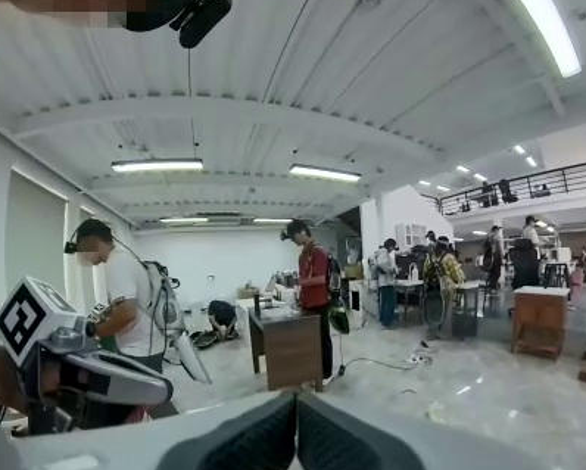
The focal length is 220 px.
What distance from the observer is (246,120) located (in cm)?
230.6

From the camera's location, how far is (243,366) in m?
2.37

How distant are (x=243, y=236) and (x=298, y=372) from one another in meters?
4.26

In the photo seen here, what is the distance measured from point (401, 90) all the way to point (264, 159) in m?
2.29

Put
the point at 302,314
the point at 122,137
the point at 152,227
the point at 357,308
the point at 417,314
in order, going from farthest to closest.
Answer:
the point at 152,227 → the point at 357,308 → the point at 417,314 → the point at 122,137 → the point at 302,314

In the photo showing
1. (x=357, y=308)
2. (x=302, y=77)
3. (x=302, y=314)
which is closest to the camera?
(x=302, y=314)

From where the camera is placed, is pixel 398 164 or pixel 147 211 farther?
pixel 147 211

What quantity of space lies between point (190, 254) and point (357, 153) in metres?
4.33

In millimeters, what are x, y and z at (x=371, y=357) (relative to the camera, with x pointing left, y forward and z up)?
(-987, 2359, -1465)

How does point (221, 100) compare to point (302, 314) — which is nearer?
point (302, 314)

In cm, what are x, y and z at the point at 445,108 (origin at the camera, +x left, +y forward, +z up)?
(-178.9, 228.3, 159.0)

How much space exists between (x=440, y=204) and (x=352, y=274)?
286.2cm

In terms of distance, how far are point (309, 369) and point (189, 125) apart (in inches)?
120.32

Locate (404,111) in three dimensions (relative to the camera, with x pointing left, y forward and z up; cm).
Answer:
(-132.4, 247.3, 154.5)

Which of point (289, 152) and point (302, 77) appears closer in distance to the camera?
point (302, 77)

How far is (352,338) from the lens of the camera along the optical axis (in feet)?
10.28

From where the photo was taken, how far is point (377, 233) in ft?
15.72

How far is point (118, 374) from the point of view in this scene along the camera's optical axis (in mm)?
141

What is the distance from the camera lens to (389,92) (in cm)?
219.3

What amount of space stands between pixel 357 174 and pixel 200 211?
363.0cm

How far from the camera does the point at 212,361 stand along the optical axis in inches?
99.30

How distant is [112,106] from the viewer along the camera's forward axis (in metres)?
1.79

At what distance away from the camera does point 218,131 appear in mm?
2861
